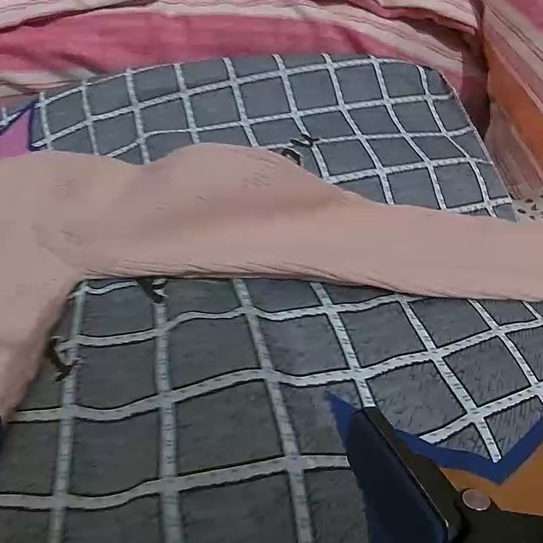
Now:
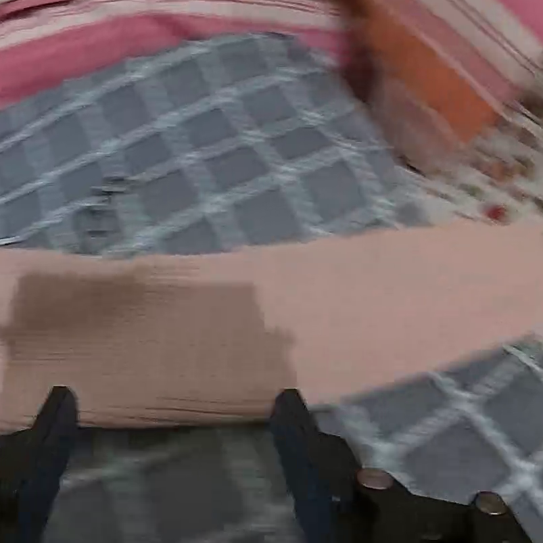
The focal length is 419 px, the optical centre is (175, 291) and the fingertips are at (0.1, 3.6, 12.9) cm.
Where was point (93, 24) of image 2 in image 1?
[292, 18]
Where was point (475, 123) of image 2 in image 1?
out of view
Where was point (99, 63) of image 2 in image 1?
[292, 49]
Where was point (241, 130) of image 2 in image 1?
[400, 126]
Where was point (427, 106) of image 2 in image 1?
[526, 146]
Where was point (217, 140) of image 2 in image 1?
[383, 129]
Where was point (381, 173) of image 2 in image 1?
[491, 184]
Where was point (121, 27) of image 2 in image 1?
[313, 27]
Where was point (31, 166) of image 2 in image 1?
[236, 108]
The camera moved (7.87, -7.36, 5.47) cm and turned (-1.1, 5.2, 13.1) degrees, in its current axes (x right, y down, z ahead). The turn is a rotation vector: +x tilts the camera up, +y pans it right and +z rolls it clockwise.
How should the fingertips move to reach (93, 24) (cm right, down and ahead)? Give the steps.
Same point in image 1: (292, 18)
Lens distortion: too large to triangulate
Depth: about 25.5 cm
Right of the camera: about -5.9 cm
Down from the camera: about -19.5 cm
Offset = (right, down, depth) - fingertips = (-5.9, -19.5, 25.5) - (0.1, 3.6, 12.9) = (-6.0, -23.1, 12.6) cm
Between the fingers? no
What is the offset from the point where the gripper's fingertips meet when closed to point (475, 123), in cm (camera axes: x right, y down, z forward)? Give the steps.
Same point in image 1: out of view, so can't triangulate
Depth: about 19.3 cm
Right of the camera: about 18.5 cm
Down from the camera: about -10.4 cm
Offset = (right, down, depth) - fingertips = (18.5, -10.4, 19.3) - (0.1, 3.6, 12.9) = (18.4, -14.0, 6.4) cm
Between the fingers? no
